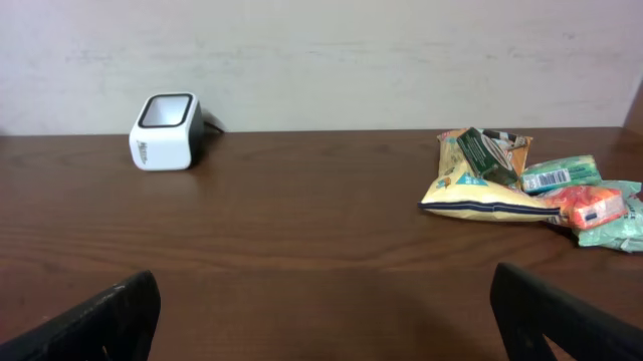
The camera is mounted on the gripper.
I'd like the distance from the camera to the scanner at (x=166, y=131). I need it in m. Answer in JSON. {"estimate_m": 0.478}
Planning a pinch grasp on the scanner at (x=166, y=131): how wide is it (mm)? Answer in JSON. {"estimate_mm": 108}
